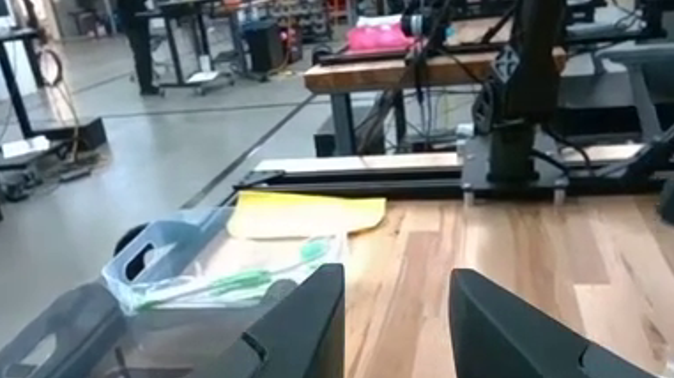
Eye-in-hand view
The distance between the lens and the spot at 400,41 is 86.7 inches.
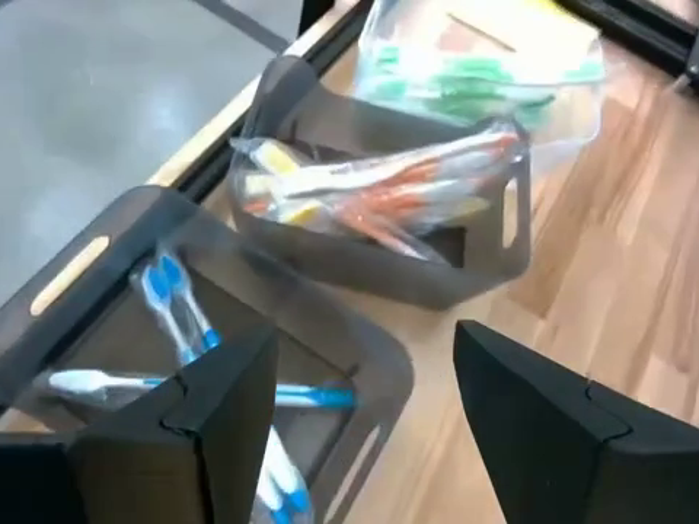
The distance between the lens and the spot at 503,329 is 14.6 inches.
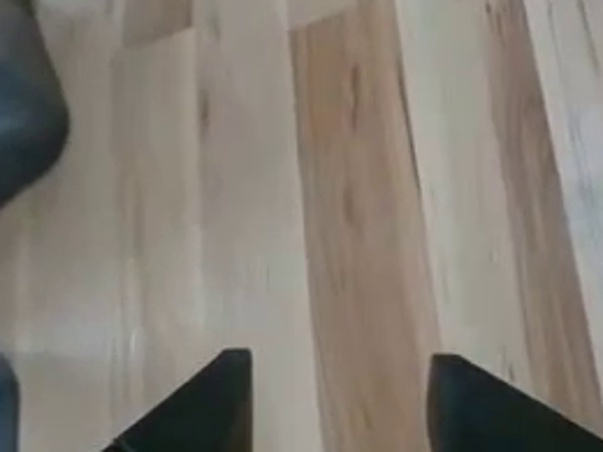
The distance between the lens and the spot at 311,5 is 12.0 inches.
